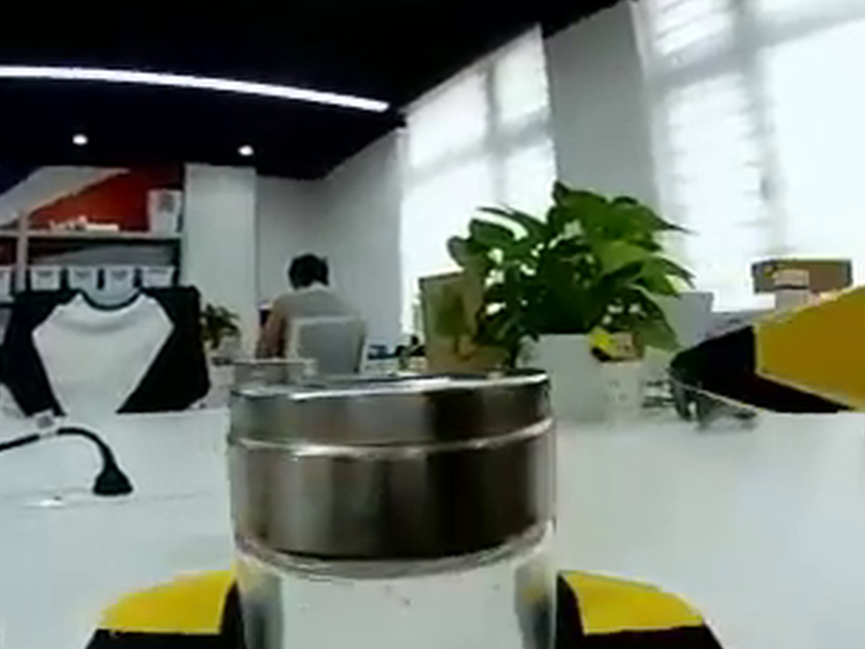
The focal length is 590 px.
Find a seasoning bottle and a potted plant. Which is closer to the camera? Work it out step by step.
Seasoning bottle: at (397, 493), depth ≈ 7.6 cm
Potted plant: at (577, 273), depth ≈ 81.8 cm
Depths: 7.6 < 81.8
Answer: seasoning bottle
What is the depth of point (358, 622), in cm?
7.6
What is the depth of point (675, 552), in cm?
31.3
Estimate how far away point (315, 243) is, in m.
5.657
